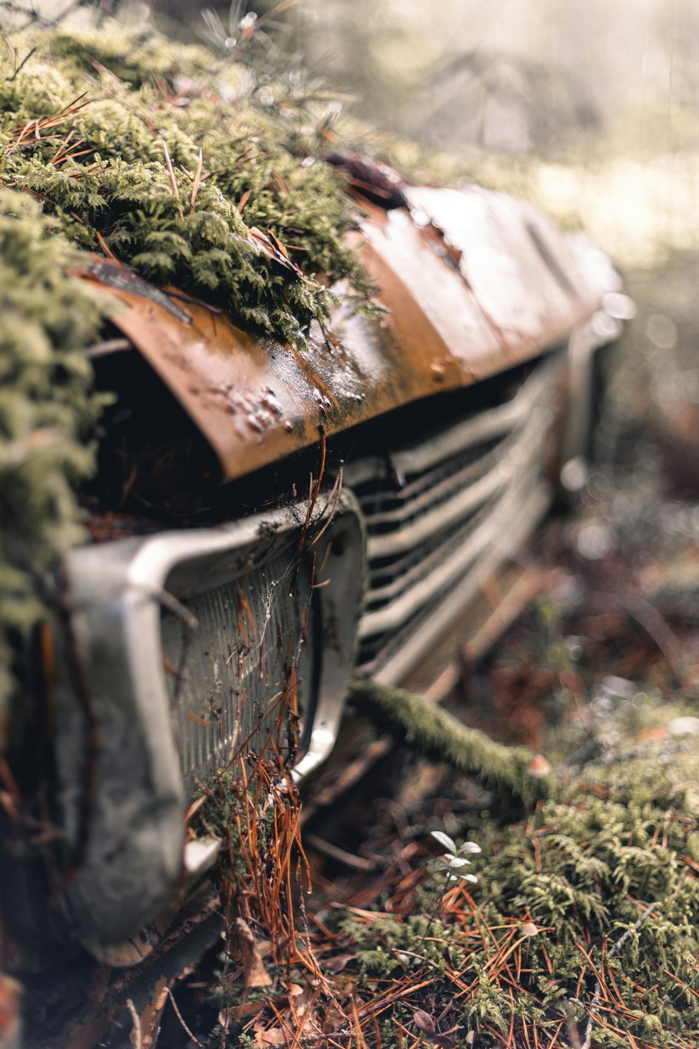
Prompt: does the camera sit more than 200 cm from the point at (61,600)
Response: No.

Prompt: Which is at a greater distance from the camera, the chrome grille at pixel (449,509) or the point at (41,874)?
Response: The chrome grille at pixel (449,509).

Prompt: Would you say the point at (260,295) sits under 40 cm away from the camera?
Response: No.

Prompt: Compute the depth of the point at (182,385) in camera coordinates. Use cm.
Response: Roughly 77.2 cm.

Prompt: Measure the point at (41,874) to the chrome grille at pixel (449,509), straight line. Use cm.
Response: Roughly 78.0 cm.

